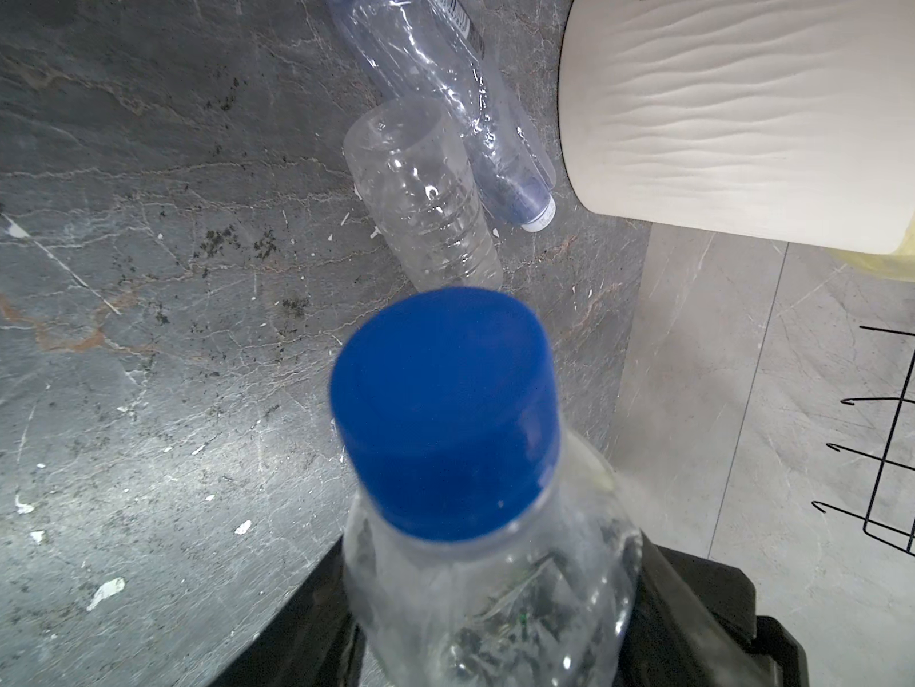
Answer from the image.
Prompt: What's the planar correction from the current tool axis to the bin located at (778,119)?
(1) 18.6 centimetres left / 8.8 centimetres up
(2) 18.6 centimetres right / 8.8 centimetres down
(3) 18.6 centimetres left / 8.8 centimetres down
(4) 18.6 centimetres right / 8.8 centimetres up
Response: (4)

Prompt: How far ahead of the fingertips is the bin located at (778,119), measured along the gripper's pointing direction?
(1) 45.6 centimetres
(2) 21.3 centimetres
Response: (2)

